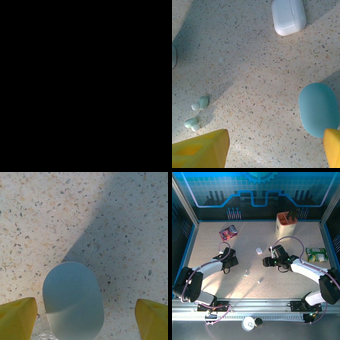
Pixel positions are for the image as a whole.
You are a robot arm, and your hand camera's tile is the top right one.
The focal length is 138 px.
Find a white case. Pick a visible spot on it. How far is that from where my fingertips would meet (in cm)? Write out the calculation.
Where the fingertips would meet: at (275, 136), depth ≈ 9.3 cm
White case: at (288, 14), depth ≈ 18.1 cm
Ahead = object depth − fingertip depth = 18.1 − 9.3 = 8.8 cm
Right of the fingertips ≈ 1.8 cm
Down from the fingertips ≈ -12.9 cm
Total distance = √(ahead² + right² + down²) = √(8.8² + 1.8² + (-12.9)²) = 15.7 cm
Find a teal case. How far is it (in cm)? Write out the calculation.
Position in the image: (319, 109)
Opposite edges: (299, 114), (338, 106)
Span in pixels = √((338 − 299)² + (114 − 106)²) = 40 px
True span ≈ 4.1 cm
Depth = focal length × true span ÷ span in pixels = 138 × 4.1 ÷ 40 = 14.1 cm
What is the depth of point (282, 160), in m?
0.175
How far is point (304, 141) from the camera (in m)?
0.170
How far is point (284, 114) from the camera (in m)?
0.184
